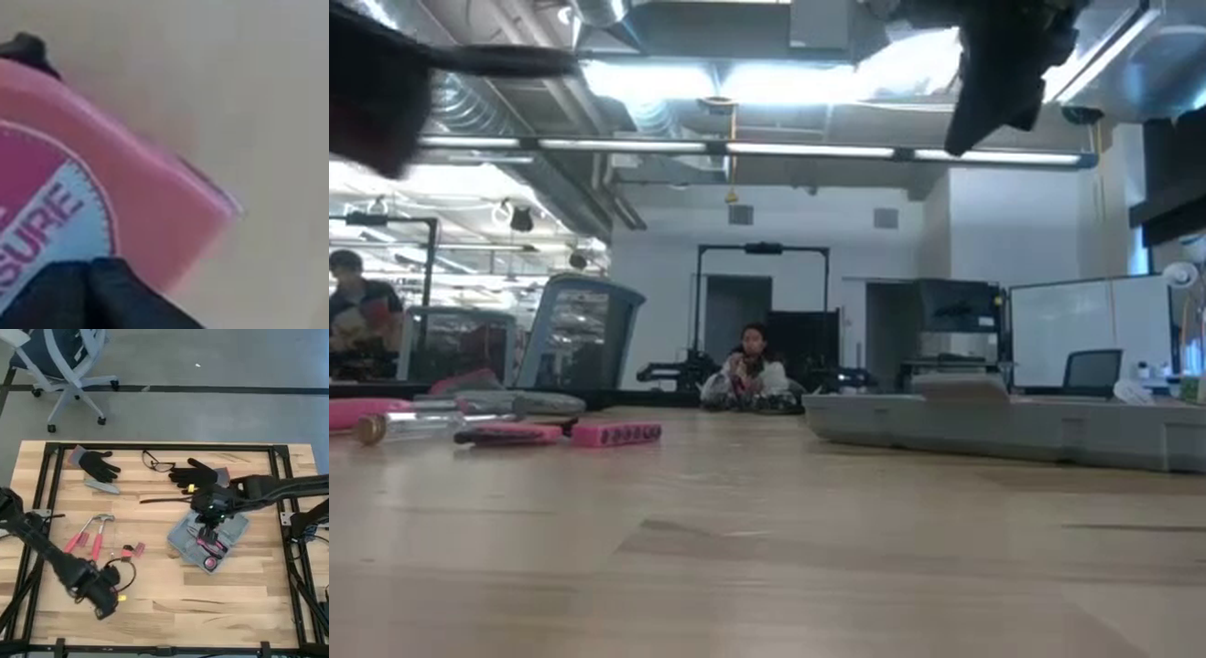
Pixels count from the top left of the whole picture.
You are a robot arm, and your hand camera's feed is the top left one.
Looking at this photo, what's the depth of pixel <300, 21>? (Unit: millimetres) It's about 129 mm away.
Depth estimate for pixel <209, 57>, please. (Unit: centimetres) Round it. 13 cm, roughly.
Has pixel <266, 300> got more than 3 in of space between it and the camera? Yes
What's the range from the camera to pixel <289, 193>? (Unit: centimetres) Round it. Maybe 14 cm.
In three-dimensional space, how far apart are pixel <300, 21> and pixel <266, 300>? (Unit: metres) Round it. It's about 0.05 m.
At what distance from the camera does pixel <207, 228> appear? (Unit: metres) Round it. 0.11 m.
